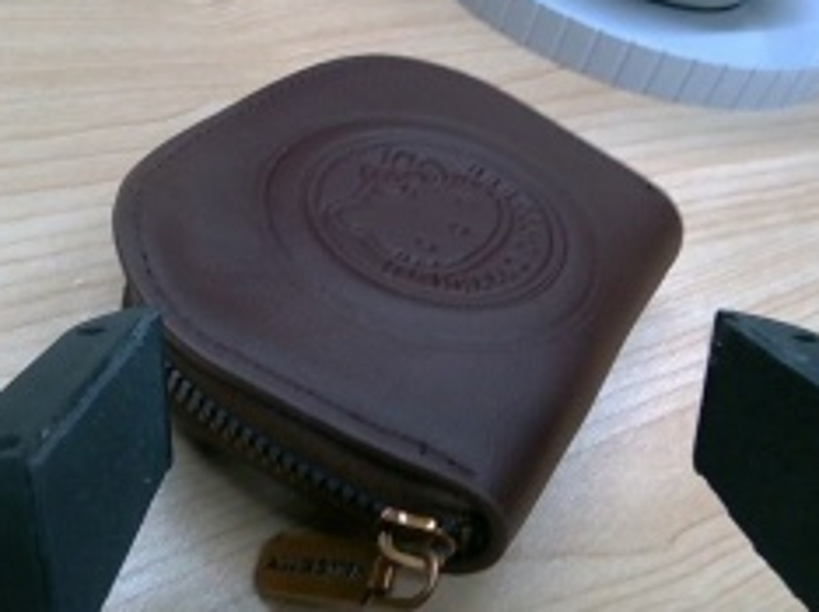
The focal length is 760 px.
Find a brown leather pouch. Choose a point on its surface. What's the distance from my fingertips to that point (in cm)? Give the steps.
Where the fingertips would meet: pixel (425, 362), depth ≈ 11.4 cm
Brown leather pouch: pixel (400, 253), depth ≈ 13.1 cm
Ahead = object depth - fingertip depth = 13.1 - 11.4 = 1.7 cm
Right of the fingertips ≈ -0.3 cm
Down from the fingertips ≈ -1.8 cm
Total distance = sqrt(ahead^2 + right^2 + down^2) = sqrt(1.7^2 + (-0.3)^2 + (-1.8)^2) = 2.5 cm
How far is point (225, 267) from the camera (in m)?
0.121
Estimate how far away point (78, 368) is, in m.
0.076
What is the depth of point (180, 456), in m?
0.133
